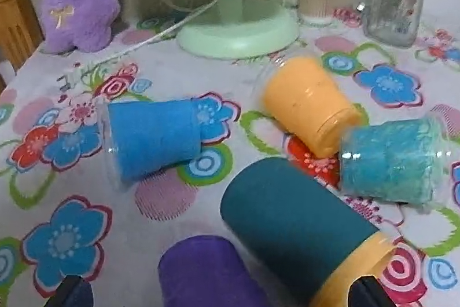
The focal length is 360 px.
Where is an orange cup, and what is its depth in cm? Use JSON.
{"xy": [306, 102], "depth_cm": 28.0}
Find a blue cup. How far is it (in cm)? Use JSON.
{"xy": [153, 137], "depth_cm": 27.2}
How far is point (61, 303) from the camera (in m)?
0.089
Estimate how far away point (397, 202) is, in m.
0.264
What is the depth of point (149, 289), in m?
0.241
